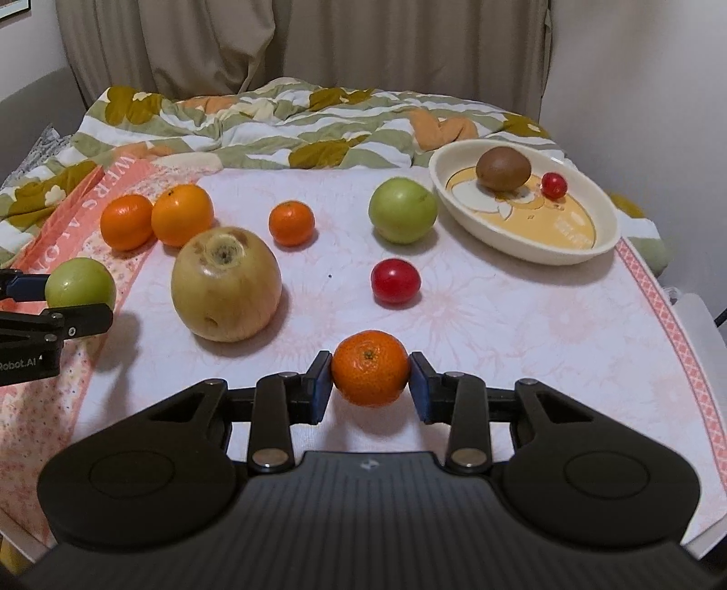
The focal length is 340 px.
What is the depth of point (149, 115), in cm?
80.5
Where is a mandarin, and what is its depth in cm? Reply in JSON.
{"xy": [369, 365], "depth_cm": 12.6}
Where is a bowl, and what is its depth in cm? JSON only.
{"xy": [574, 228], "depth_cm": 29.2}
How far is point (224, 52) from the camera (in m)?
1.04
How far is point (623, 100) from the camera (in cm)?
67.7
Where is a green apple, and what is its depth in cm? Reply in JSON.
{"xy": [402, 209], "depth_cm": 24.6}
